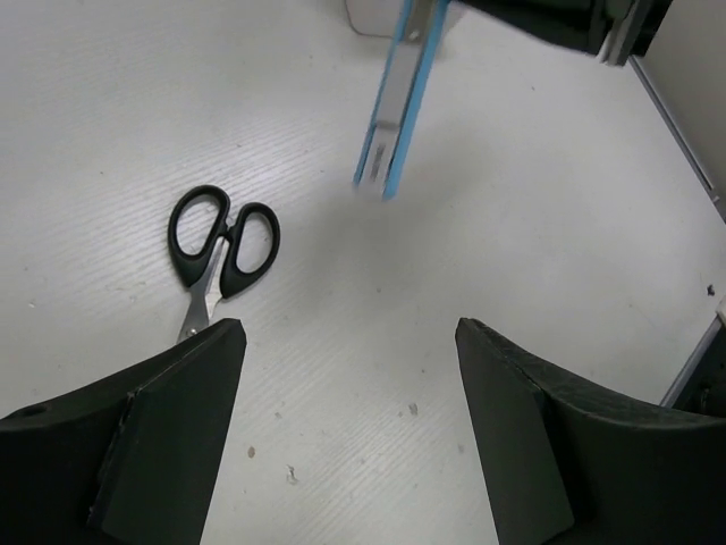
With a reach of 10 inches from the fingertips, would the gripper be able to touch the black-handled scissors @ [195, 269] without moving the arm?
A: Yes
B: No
A

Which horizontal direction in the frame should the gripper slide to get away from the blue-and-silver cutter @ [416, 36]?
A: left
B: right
A

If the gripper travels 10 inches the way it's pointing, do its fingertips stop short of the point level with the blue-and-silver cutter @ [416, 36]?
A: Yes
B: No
B

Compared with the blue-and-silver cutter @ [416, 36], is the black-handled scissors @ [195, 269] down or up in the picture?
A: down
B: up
A

